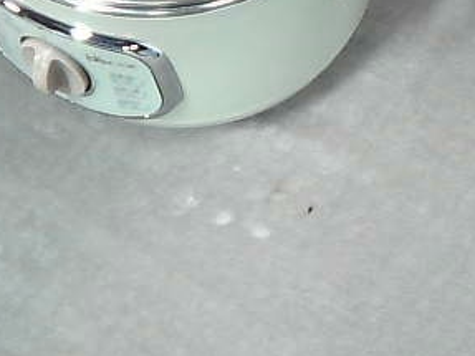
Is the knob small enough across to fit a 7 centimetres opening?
Yep

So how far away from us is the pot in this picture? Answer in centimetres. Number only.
34.9

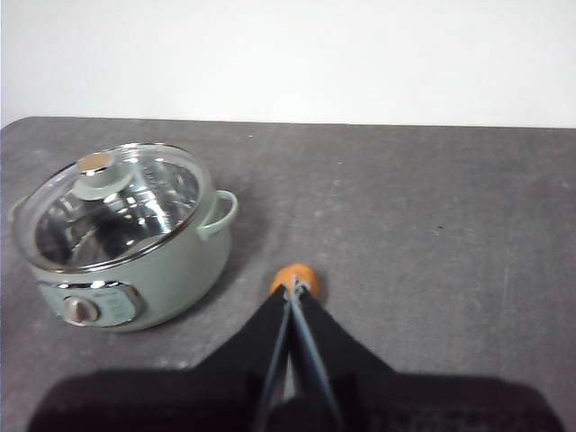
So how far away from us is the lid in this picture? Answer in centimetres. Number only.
57.6

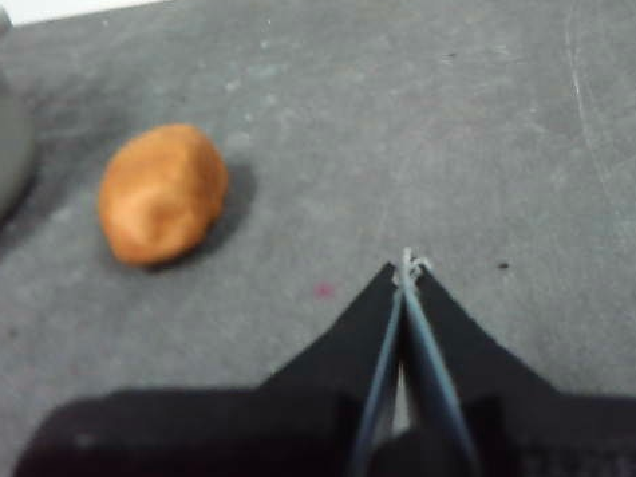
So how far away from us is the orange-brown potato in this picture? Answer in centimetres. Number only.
30.5

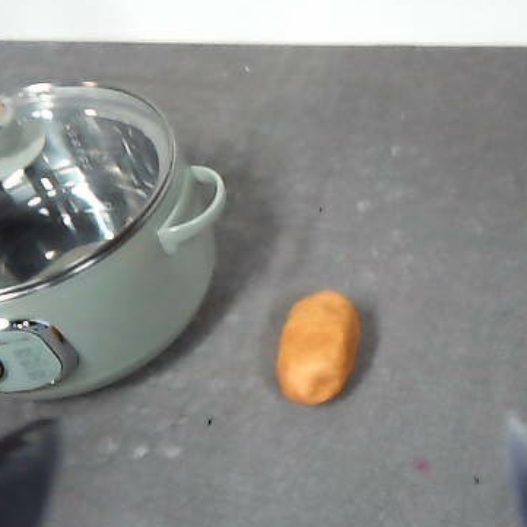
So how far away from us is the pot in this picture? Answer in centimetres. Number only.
58.3

